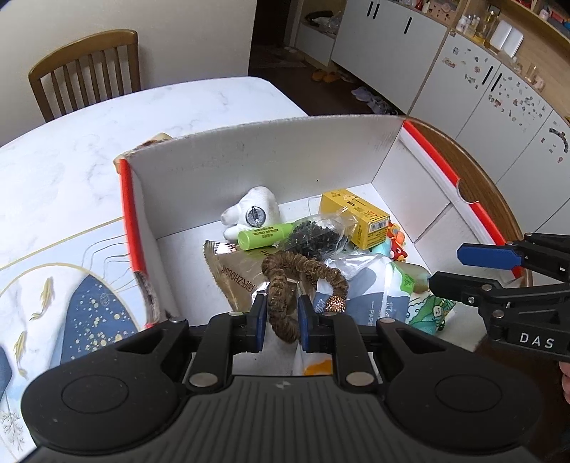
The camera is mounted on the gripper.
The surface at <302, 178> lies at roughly 27 centimetres from the camera.
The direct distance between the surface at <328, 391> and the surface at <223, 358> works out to 3 centimetres.
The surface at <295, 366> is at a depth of 17 centimetres.
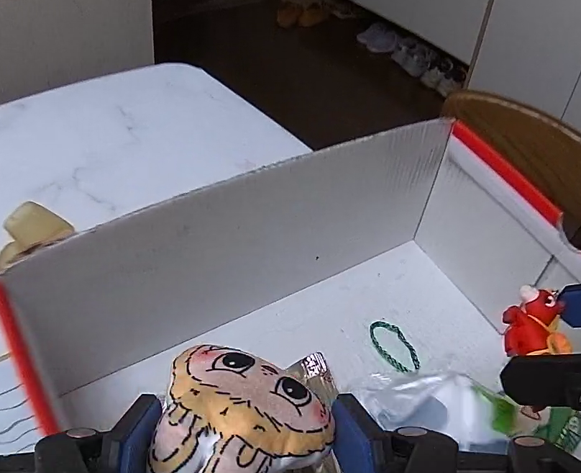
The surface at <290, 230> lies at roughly 30 centimetres from the camera.
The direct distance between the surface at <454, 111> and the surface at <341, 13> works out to 213 centimetres.
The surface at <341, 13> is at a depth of 247 centimetres.
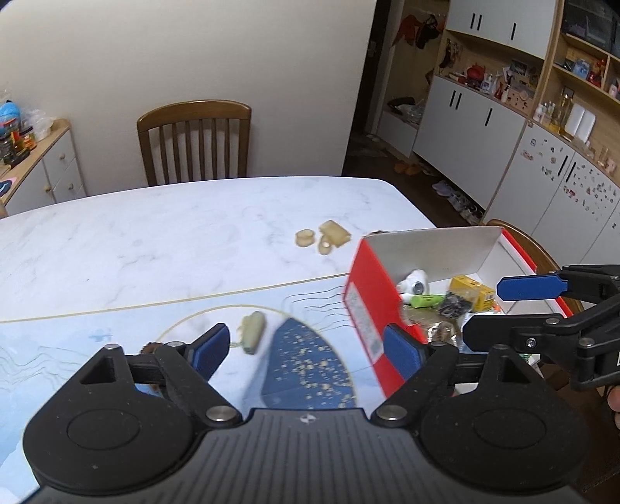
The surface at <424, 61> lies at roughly 226 centimetres from the camera.
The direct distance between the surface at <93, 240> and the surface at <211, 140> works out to 81 centimetres.
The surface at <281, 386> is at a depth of 29 centimetres.
